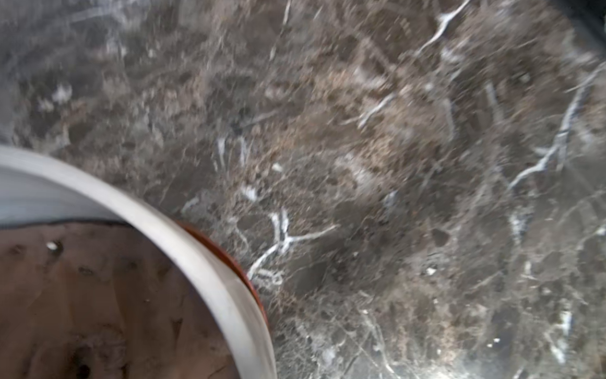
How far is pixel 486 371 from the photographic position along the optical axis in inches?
10.61

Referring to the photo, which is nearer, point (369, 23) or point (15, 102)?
point (15, 102)

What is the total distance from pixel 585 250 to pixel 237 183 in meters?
0.331

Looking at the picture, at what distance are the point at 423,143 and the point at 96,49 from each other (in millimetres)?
291

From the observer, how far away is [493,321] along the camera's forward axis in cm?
28.1

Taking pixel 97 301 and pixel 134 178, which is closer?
pixel 97 301

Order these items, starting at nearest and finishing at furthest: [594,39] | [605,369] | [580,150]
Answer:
1. [605,369]
2. [580,150]
3. [594,39]

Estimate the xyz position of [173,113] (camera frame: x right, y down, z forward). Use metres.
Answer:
(-0.105, -0.059, 0.316)

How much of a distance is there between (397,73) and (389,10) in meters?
0.068

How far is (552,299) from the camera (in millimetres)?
288

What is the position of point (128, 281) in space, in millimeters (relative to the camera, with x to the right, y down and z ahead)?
(-79, 40, 173)

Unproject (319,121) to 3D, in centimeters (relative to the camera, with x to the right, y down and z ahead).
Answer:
(1.7, -5.7, 32.2)

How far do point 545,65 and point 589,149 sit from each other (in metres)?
0.097

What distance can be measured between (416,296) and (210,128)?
219 millimetres

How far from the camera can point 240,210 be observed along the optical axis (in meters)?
0.297

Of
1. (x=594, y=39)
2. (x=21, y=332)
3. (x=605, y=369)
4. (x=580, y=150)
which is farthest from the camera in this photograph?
(x=594, y=39)

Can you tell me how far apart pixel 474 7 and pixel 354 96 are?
6.91 inches

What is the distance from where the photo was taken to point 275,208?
0.979 ft

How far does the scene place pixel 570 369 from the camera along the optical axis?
272 millimetres

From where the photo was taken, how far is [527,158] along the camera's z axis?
325 mm

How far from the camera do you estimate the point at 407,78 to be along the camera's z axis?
1.114 feet

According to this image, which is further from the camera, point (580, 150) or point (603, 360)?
point (580, 150)

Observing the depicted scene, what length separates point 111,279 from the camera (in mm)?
173
